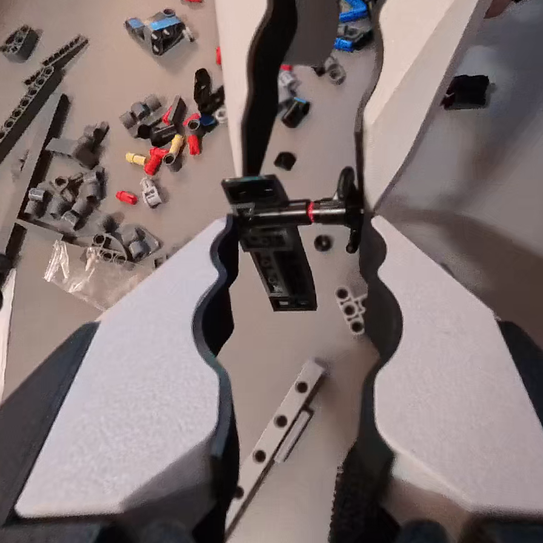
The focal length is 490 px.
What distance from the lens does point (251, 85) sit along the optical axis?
0.456 ft

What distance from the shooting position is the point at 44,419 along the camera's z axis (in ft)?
0.249

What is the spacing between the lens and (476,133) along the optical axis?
0.755 feet

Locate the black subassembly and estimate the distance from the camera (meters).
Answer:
[274,243], 0.149 meters

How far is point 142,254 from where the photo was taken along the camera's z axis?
24.9cm

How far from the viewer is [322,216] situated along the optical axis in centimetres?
13.5

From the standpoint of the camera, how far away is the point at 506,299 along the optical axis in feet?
0.661

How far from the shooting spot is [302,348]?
21.6cm

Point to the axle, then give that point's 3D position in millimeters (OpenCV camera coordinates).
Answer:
(305,208), at (10, -18, 136)

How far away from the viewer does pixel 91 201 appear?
0.270 meters
